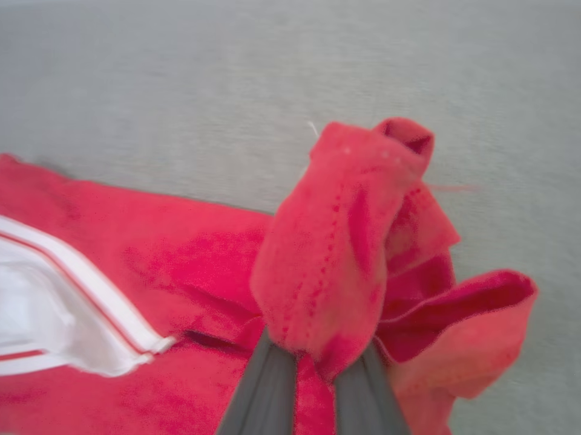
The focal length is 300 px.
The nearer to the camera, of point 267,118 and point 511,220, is point 511,220.
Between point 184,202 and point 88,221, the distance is 6.0 centimetres.
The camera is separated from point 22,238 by 18.0 centimetres.
